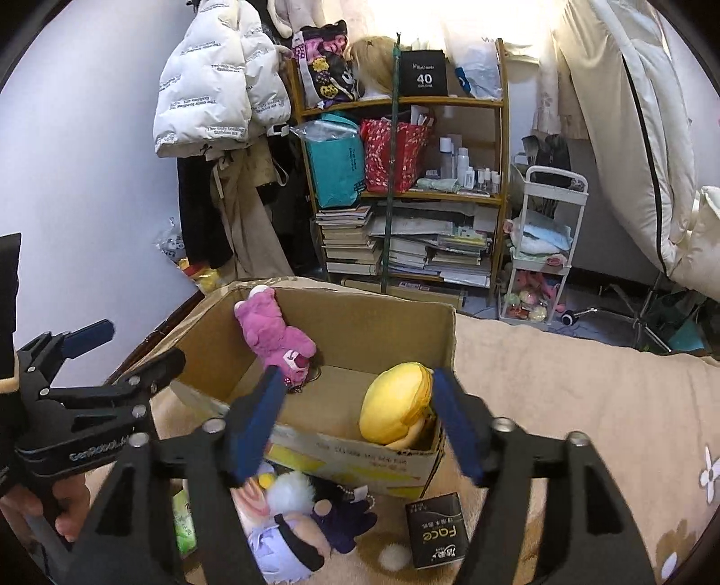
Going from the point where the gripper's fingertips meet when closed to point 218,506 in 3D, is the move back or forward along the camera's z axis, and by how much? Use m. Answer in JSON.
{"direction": "back", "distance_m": 0.085}

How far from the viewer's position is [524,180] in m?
0.589

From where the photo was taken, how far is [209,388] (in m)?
0.265

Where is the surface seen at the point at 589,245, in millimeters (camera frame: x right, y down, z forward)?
(1040, -239, 917)

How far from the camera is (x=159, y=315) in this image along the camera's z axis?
1.025 m

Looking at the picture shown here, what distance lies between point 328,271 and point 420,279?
0.372m

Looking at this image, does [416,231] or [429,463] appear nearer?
[429,463]

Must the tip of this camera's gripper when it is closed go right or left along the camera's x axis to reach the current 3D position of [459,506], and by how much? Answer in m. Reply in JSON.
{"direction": "right", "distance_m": 0.080}

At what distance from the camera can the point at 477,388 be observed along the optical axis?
0.940 feet

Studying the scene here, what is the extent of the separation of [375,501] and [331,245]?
3.097 feet

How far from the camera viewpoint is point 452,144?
788mm

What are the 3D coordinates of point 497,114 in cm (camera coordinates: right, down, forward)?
(50.4, -67.2, 75.2)

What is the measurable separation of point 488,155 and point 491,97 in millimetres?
319

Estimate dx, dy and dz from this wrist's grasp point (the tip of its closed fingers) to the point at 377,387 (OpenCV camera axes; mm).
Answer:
(16, 45, 116)

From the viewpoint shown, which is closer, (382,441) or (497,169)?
(382,441)

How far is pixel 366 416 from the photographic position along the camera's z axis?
0.748 feet

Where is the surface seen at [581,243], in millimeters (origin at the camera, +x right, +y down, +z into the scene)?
(1000, -248, 936)

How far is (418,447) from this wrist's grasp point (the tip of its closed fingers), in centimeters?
11.8

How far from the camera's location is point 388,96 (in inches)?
28.10

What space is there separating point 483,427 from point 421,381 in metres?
0.158

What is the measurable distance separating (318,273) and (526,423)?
1097 millimetres

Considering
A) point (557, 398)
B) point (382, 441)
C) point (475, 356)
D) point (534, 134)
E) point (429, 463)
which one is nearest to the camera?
point (429, 463)

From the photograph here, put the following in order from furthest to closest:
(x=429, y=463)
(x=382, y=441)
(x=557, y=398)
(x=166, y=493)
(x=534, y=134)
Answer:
1. (x=534, y=134)
2. (x=557, y=398)
3. (x=382, y=441)
4. (x=429, y=463)
5. (x=166, y=493)

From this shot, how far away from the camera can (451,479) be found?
0.677ft

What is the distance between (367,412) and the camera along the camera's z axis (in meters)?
0.228

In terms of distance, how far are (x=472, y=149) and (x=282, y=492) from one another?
44.73 inches
